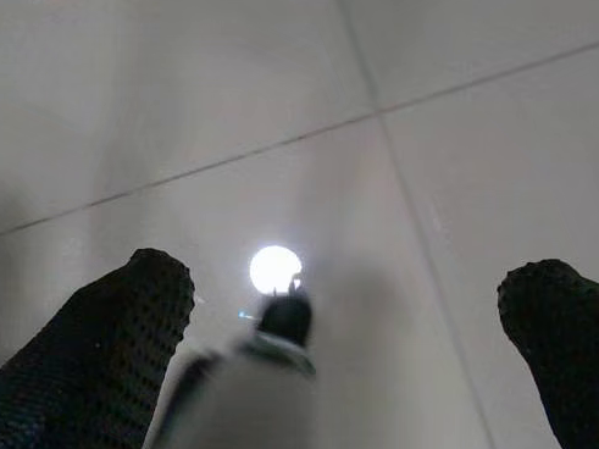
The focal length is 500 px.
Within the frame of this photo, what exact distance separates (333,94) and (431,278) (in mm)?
262

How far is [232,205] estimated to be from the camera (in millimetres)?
620

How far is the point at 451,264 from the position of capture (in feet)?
2.00

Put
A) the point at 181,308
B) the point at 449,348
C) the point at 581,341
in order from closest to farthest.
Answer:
the point at 581,341
the point at 181,308
the point at 449,348

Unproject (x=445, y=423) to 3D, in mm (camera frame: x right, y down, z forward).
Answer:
(181, 247, 598)

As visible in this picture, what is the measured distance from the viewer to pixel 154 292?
0.09 meters

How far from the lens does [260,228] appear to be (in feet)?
2.02

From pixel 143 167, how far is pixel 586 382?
2.006ft

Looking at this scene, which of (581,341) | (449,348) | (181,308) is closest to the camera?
(581,341)

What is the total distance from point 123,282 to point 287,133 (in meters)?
0.55

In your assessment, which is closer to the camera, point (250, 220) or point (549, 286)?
point (549, 286)

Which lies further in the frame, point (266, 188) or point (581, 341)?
point (266, 188)

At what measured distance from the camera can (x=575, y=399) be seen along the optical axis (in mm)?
75

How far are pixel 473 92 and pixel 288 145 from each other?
0.25 meters

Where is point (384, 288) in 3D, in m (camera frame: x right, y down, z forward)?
(0.106, 0.080, 0.608)

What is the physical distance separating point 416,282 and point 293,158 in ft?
0.72

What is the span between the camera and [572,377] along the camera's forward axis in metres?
0.08

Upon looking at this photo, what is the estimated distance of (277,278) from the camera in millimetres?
610

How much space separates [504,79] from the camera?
0.63m

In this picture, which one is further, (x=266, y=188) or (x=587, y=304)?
(x=266, y=188)

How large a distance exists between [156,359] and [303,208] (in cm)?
53.5

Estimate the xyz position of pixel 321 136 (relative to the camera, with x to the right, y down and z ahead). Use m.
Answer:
(0.027, -0.110, 0.623)

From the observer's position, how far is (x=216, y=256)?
0.62m
